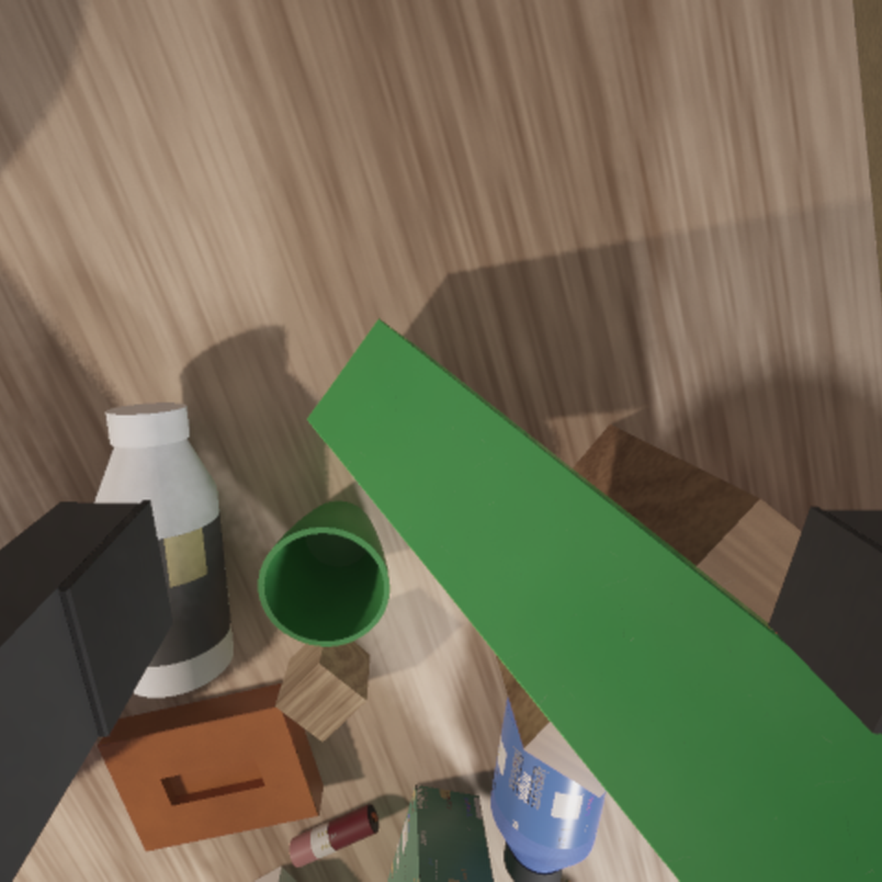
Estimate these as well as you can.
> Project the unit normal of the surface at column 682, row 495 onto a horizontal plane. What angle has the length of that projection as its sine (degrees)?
approximately 90 degrees
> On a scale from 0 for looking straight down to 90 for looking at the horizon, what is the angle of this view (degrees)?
approximately 14 degrees
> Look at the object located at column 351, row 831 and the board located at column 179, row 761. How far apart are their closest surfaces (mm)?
approximately 19 millimeters
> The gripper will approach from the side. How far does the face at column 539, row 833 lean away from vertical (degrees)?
approximately 66 degrees
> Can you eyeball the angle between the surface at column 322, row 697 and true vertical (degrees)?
approximately 90 degrees
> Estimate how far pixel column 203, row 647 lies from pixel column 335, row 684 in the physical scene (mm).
approximately 61 millimeters
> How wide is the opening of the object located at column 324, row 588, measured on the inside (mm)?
approximately 47 millimeters
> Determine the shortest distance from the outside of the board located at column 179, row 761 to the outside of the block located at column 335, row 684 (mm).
approximately 11 millimeters
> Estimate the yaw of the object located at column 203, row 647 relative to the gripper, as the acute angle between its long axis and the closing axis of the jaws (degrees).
approximately 88 degrees
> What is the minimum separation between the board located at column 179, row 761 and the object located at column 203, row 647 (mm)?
approximately 35 millimeters
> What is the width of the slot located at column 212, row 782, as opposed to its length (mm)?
approximately 18 millimeters
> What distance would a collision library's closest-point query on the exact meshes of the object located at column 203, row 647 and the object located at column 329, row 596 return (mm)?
approximately 27 millimeters
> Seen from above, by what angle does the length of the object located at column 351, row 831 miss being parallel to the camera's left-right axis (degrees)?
approximately 27 degrees
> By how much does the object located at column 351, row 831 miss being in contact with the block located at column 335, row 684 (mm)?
approximately 73 millimeters
